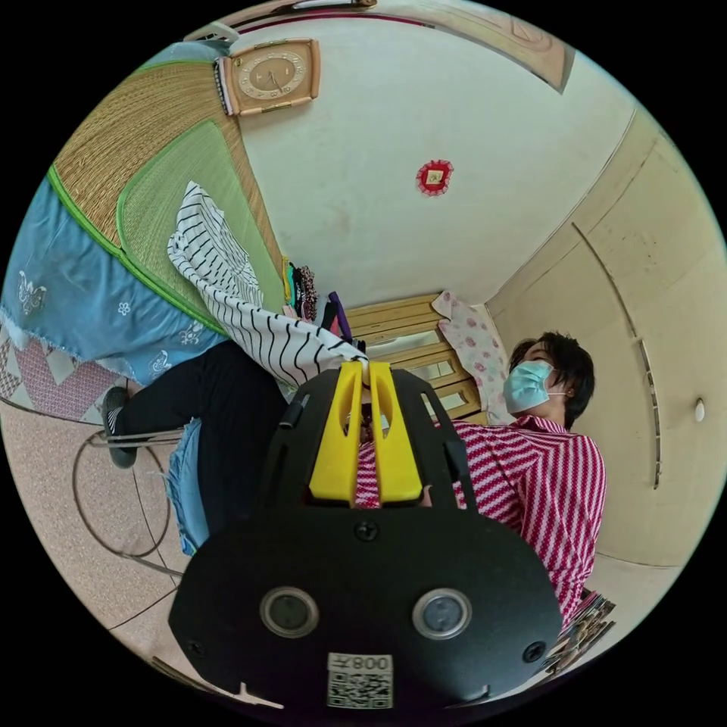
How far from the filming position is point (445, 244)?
1.521 metres

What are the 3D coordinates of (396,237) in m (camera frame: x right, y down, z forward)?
(0.228, -0.970, 1.371)

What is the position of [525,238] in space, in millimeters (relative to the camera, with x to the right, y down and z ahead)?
(1615, -1315, 1520)

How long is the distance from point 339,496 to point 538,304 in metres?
2.887

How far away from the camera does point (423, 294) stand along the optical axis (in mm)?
2247

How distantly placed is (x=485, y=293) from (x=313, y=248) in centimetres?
238.0

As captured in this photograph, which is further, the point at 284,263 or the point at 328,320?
the point at 328,320

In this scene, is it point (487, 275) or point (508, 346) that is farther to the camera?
point (508, 346)

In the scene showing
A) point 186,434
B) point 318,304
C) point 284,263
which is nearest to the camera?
point 186,434

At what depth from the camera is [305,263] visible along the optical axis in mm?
1416

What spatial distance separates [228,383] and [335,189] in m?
1.165

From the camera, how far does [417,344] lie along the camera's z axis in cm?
210.7

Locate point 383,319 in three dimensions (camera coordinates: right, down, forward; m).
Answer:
(0.185, -0.514, 2.111)

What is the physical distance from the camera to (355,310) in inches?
84.62

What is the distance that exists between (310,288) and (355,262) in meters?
0.501

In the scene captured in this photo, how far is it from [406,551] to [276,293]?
1.178 m

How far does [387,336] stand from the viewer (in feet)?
6.763

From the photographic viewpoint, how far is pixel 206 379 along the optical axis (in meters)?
0.337

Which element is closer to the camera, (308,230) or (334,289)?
(308,230)

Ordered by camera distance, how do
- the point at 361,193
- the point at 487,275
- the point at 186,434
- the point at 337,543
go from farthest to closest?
the point at 487,275 > the point at 361,193 > the point at 186,434 > the point at 337,543

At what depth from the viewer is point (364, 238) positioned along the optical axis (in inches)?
52.34

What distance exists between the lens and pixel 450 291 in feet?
7.539
